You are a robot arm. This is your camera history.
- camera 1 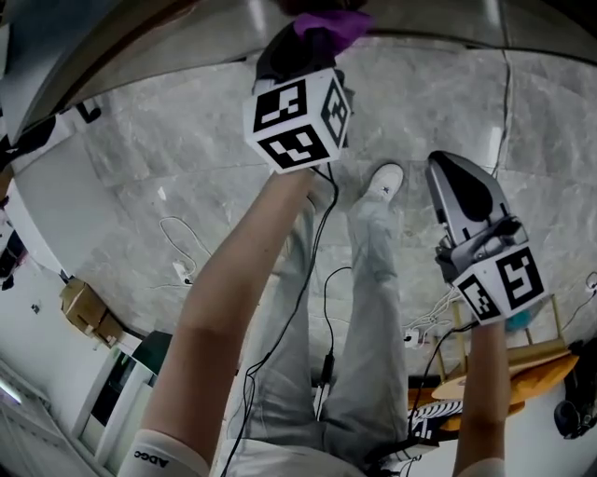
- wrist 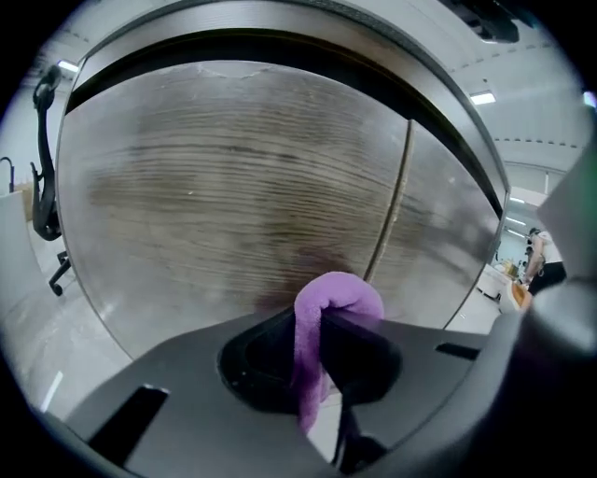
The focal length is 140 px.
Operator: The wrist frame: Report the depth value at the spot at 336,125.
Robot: Around 0.071 m.
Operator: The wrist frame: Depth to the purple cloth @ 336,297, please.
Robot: Approximately 0.086 m.
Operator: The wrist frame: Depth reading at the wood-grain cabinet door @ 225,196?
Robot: Looks like 0.075 m.
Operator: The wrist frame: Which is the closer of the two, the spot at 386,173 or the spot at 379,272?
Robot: Pretty sure it's the spot at 386,173.
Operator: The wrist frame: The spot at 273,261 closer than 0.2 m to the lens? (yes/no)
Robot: yes
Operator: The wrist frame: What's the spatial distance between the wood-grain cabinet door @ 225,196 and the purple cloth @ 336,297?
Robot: That's roughly 0.093 m.
